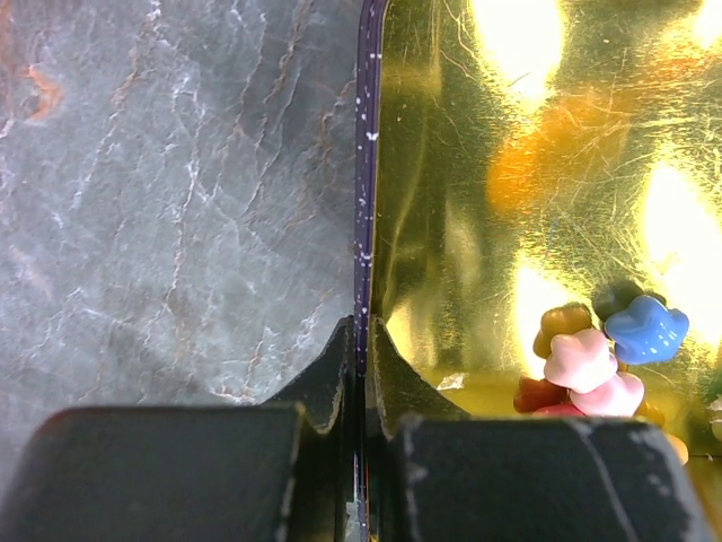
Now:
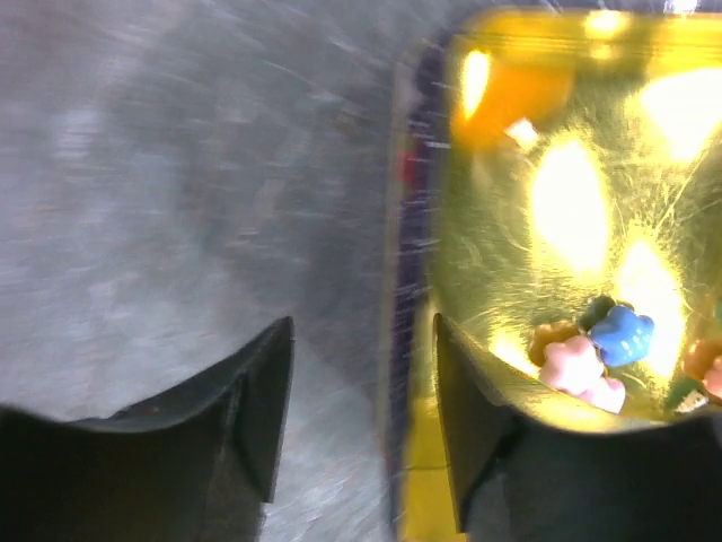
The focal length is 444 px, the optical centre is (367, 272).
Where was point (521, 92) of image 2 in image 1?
out of view
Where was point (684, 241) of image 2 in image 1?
out of view
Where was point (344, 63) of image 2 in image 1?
out of view
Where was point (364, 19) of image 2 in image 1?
out of view
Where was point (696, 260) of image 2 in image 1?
out of view
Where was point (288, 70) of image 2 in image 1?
out of view
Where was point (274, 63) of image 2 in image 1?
out of view
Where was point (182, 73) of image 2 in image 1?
out of view
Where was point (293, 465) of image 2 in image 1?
hidden
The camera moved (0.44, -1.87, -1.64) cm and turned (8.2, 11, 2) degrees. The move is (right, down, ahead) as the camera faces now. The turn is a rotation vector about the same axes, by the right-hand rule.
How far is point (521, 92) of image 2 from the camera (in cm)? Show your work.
Same point in image 1: out of view, so can't triangulate
Estimated depth ≈ 14.7 cm
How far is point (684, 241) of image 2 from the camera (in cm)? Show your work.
Same point in image 1: out of view, so can't triangulate
Estimated depth ≈ 16.8 cm
